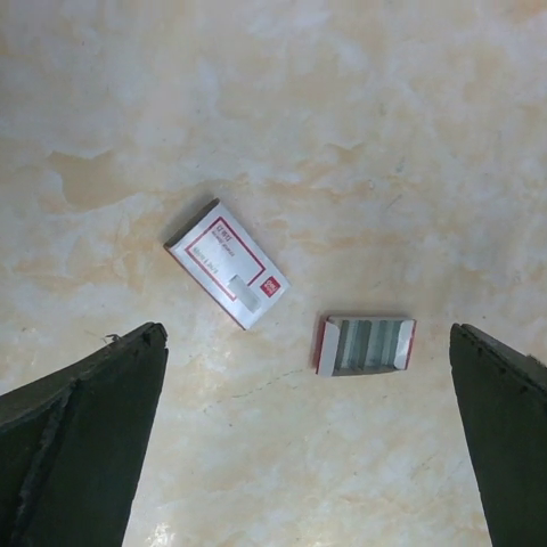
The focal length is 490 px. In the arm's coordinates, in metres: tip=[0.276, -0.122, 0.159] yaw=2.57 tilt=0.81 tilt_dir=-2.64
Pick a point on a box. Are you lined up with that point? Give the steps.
Box: pixel (212, 247)
Where the gripper would land, going straight down: (196, 269)
Gap right in the image ≈ 0.008 m
Gap up in the image ≈ 0.011 m
Image right, in the arm's axes = (cos(yaw), sin(yaw)) = (cos(2.57), sin(2.57)) = (-0.841, 0.541)
Image up, in the arm's axes = (-sin(yaw), cos(yaw)) = (-0.541, -0.841)
Move = gap right × image right + gap up × image up = 0.008 × (-0.841, 0.541) + 0.011 × (-0.541, -0.841) = (-0.013, -0.005) m
Target = tip + move = (0.276, -0.122) + (-0.013, -0.005) = (0.263, -0.127) m
Length of the move = √((-0.013)² + (-0.005)²) = 0.014 m
Lined up (within 0.02 m)? 0.014 < 0.02, so yes
